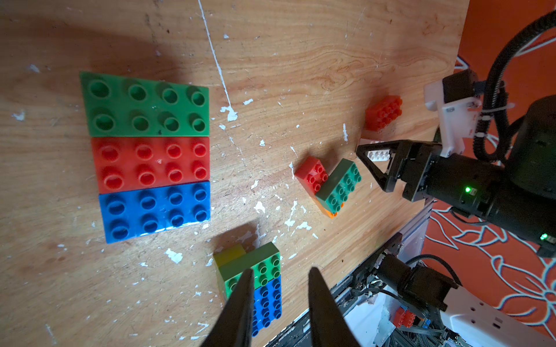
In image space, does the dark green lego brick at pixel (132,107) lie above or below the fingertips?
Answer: Above
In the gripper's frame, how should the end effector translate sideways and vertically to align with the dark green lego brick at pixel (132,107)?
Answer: Left by 86 millimetres, up by 67 millimetres
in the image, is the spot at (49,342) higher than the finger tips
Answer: No
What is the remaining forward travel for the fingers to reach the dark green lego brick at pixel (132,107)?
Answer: Around 53 millimetres
